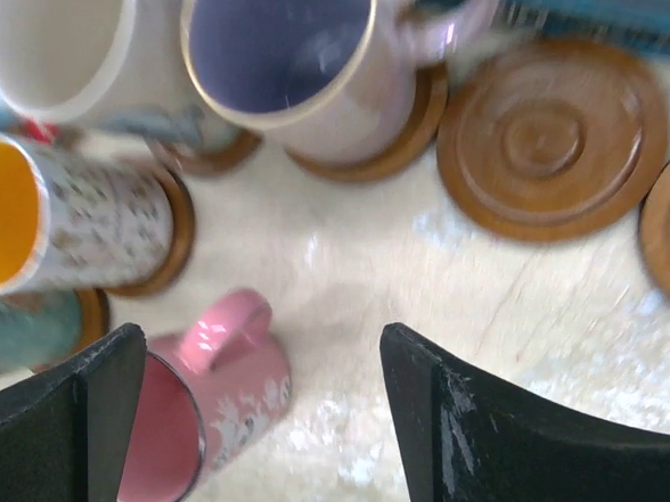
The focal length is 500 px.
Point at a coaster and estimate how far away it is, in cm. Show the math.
Position in the image: (552, 142)
Opposite edges: (553, 40), (553, 240)
Apparent size = 240 - 40 = 200 px
Physical size ≈ 10.5 cm
Depth = focal length · physical size / apparent size = 500 · 10.5 / 200 = 26.2 cm
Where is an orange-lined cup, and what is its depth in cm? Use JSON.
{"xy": [55, 216], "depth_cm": 25.6}
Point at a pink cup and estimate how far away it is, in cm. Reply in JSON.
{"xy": [213, 401], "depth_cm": 24.4}
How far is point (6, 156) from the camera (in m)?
0.276
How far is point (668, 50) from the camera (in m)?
0.233
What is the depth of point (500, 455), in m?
0.074
